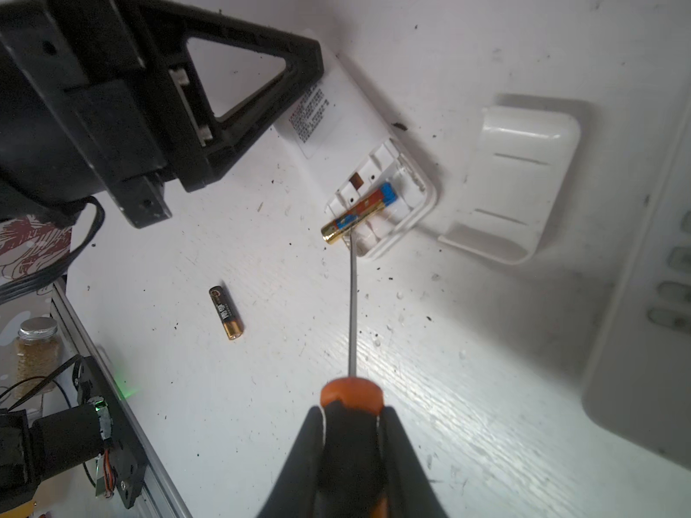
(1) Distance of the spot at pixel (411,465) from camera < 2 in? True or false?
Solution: False
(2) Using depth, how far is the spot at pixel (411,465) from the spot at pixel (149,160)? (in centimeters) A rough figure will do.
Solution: 12 cm
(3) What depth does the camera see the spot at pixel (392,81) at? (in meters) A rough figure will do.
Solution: 0.15 m
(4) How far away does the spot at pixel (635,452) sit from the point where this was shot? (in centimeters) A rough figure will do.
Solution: 10 cm
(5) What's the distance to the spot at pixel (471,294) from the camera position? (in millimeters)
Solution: 132 mm
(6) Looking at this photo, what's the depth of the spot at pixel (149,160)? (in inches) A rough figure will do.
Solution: 4 in
